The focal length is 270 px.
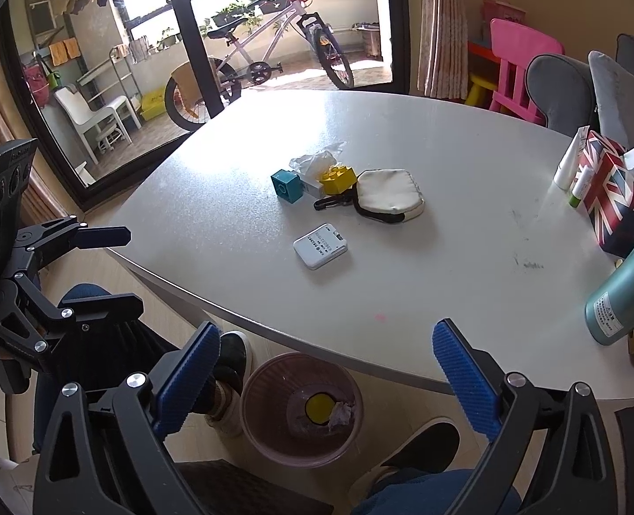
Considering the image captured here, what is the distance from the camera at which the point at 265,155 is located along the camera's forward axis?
410 millimetres

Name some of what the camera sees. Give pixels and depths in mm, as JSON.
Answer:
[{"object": "white table", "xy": [457, 273], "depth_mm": 238}, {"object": "pink trash bin", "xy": [301, 409], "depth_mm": 559}, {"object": "crumpled white tissue", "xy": [341, 414], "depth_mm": 523}]

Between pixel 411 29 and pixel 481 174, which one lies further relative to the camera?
pixel 411 29

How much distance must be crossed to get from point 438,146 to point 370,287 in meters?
0.27

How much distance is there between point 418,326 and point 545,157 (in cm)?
40.2

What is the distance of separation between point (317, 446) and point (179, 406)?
20.46 inches

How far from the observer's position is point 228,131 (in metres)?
0.50

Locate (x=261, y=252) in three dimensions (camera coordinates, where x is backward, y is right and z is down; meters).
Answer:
(-0.293, -0.060, -0.006)

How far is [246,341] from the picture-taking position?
693 mm

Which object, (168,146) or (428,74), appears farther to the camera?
(168,146)

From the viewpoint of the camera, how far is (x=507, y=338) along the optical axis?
19.0 cm

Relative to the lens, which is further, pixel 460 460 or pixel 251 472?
pixel 251 472

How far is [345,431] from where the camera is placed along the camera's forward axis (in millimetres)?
488

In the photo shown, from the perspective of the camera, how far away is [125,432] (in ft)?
0.15

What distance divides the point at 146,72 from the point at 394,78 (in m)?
2.55

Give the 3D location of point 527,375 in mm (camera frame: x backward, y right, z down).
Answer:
(-166, 180, 104)

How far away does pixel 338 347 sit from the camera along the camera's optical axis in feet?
0.72

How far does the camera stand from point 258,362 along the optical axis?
669mm
